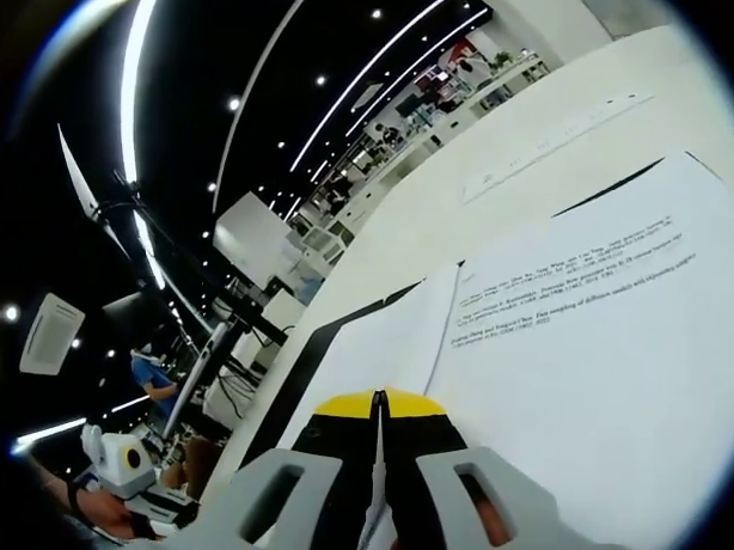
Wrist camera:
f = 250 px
What depth does the camera see pixel x=371, y=283 at?
A. 353 millimetres B. 243 millimetres
A
Range to pixel x=462, y=371?
A. 114 millimetres B. 74 millimetres
A
By what amount is pixel x=303, y=399 deeper than pixel x=402, y=405?
A. 164 millimetres B. 42 millimetres C. 83 millimetres D. 321 millimetres
A
In terms of distance to the camera, which is greater: pixel x=267, y=281 or pixel x=473, y=215?
A. pixel x=473, y=215 B. pixel x=267, y=281
B
Pixel x=479, y=178 and pixel x=371, y=283: distance?
A. 131 millimetres B. 212 millimetres
B
i need the depth for pixel x=479, y=178
A. 193 millimetres B. 303 millimetres C. 475 millimetres
B
